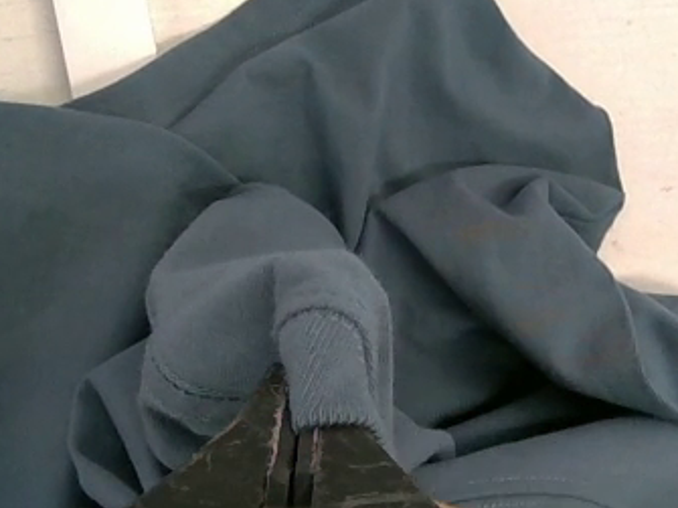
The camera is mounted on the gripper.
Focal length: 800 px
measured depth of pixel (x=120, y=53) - 10 in.
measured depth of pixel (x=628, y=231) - 12 in.
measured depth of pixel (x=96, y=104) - 10 in.
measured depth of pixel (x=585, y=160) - 12 in.
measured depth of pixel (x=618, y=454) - 9 in.
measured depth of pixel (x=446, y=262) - 10 in.
